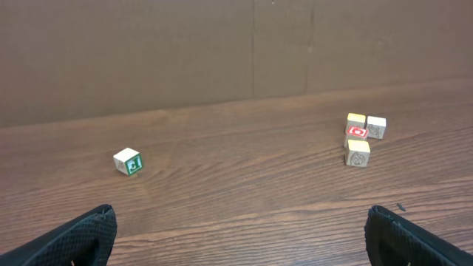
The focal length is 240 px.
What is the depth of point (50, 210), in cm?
32.3
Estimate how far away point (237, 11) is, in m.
0.531
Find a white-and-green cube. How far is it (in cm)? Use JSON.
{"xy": [127, 160], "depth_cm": 36.8}
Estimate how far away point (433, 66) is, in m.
0.678
